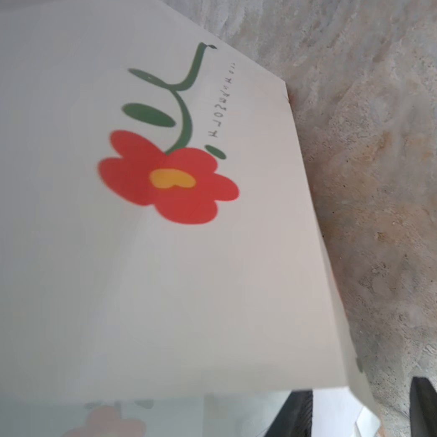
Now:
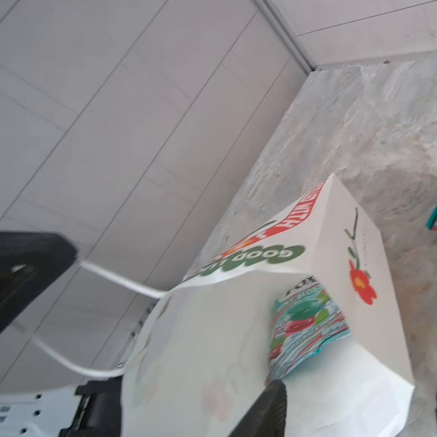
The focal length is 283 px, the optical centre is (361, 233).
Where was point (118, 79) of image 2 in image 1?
out of view
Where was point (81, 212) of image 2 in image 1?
out of view
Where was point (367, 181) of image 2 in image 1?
[258, 21]
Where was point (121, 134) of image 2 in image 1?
out of view
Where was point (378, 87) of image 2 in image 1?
out of view
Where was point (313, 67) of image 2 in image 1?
out of view
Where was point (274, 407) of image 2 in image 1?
on the gripper
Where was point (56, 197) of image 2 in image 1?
out of view
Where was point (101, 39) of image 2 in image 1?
out of view
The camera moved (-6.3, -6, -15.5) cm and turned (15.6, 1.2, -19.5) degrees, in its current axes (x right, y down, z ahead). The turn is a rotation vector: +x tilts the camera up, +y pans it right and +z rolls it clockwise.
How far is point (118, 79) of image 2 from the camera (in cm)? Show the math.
Same point in image 1: out of view, so can't triangulate
Depth by eye ≈ 56.0 cm
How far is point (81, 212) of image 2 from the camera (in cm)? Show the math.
Same point in image 1: out of view, so can't triangulate
Depth by eye ≈ 57.0 cm
